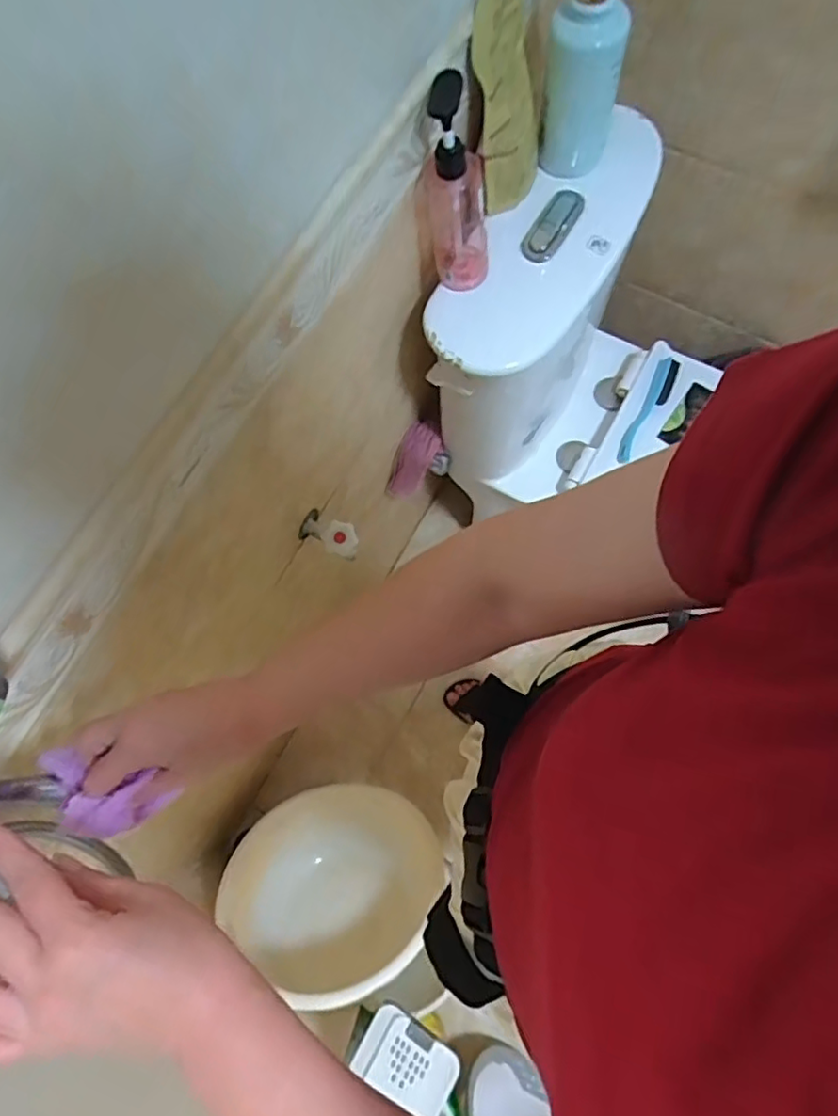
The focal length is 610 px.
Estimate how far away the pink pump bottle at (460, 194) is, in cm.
62.1
